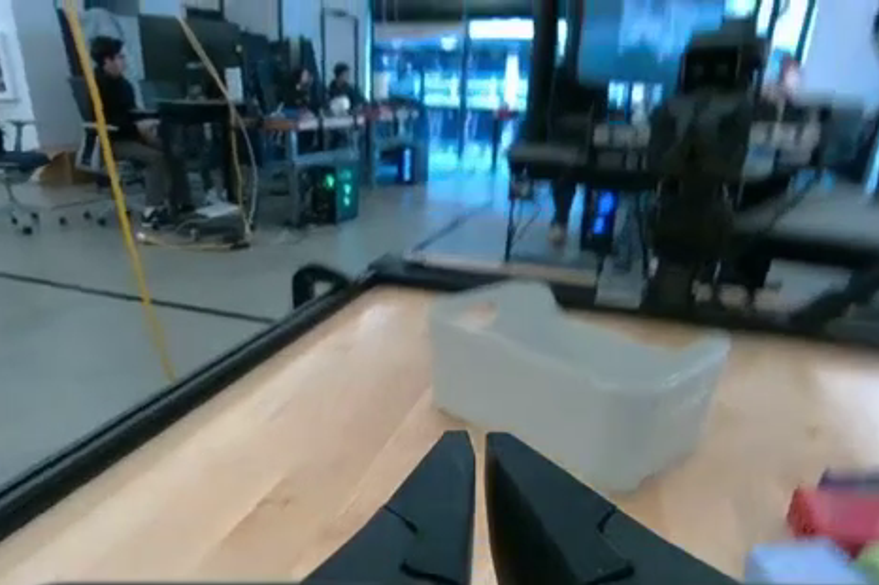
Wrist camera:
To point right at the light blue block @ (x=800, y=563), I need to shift 18.6cm right and 15.5cm down.
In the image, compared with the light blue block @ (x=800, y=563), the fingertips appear higher.
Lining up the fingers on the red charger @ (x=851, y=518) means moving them 23.6cm right and 15.4cm down.
